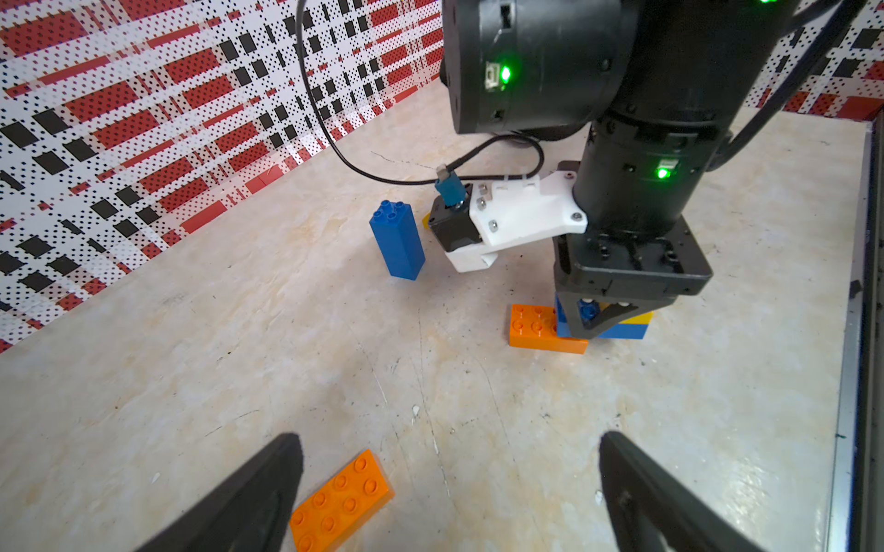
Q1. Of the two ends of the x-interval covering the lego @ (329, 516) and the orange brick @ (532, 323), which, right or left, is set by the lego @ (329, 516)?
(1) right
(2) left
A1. 2

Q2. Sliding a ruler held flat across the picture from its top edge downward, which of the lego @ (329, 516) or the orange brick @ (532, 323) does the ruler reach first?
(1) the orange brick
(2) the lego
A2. 1

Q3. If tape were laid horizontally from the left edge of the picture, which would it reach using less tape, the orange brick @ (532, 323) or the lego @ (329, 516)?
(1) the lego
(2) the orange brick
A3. 1

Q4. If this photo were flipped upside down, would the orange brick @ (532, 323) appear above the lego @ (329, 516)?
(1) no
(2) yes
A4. 1

